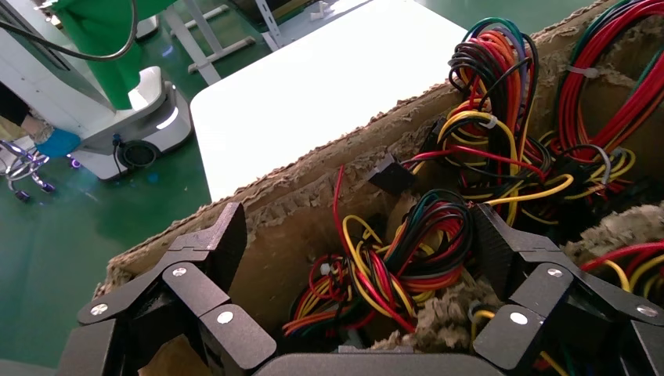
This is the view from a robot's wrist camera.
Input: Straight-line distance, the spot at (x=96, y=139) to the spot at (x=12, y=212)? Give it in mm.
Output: They're about 1118 millimetres apart.
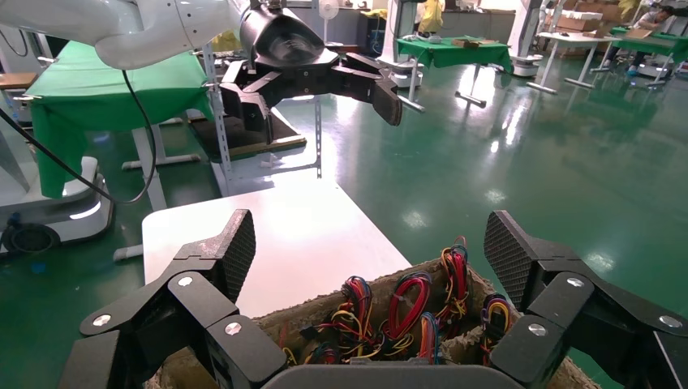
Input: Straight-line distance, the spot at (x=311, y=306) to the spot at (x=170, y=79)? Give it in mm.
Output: They're about 1329 millimetres apart.
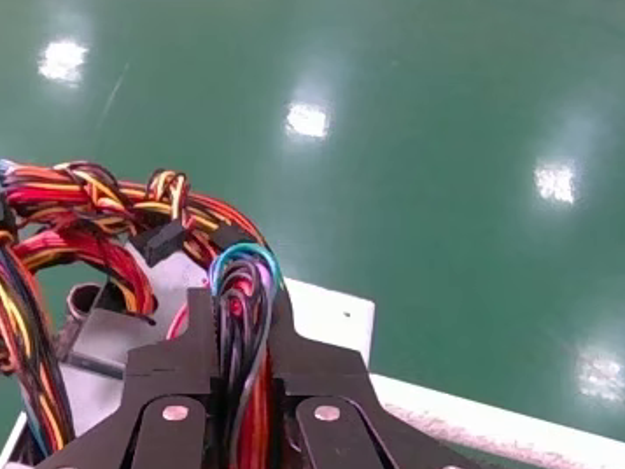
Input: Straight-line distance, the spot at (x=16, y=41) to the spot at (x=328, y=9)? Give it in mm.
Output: They're about 983 millimetres apart.
